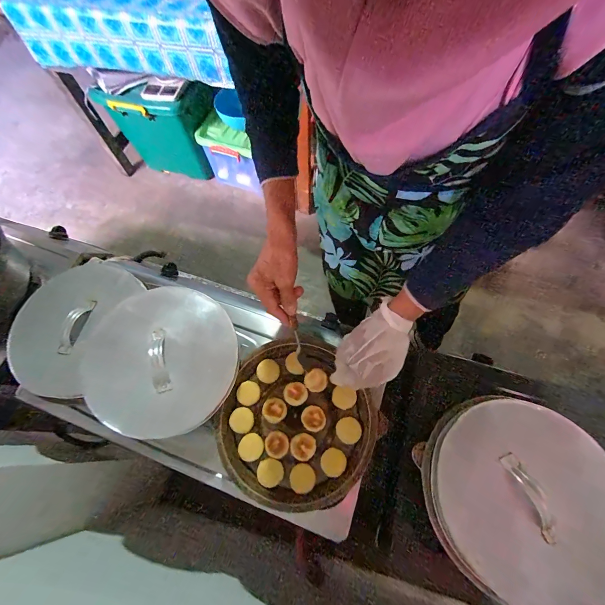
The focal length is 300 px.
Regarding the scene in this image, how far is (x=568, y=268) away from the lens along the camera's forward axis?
3.154 ft

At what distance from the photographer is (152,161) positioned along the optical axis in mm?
1522

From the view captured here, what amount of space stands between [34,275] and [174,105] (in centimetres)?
85.7

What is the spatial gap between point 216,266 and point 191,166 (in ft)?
1.78

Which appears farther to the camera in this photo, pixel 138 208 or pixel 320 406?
pixel 138 208

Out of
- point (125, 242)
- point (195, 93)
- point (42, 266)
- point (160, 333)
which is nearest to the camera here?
point (160, 333)

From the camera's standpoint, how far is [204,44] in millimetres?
889

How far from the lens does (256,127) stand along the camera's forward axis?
15.66 inches

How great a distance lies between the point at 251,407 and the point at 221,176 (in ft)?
4.19

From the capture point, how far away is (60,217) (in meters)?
1.46

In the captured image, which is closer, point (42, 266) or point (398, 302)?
point (398, 302)

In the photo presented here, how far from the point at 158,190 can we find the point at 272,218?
1.39 m

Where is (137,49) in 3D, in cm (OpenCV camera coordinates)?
(-51.8, -79.4, 94.0)

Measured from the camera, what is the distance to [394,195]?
43.5cm

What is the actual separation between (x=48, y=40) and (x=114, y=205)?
0.63 metres

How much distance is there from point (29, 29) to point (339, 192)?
49.14 inches

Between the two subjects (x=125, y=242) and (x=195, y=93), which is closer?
(x=195, y=93)

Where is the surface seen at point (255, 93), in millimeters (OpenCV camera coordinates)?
(-59, -266, 380)

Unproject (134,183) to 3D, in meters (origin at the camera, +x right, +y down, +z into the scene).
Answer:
(-0.854, -0.602, 1.518)

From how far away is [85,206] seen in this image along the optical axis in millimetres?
1444

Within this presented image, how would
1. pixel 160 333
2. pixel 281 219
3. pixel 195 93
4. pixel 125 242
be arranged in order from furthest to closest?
1. pixel 125 242
2. pixel 195 93
3. pixel 160 333
4. pixel 281 219

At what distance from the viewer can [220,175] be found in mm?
1465

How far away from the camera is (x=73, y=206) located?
1516 millimetres
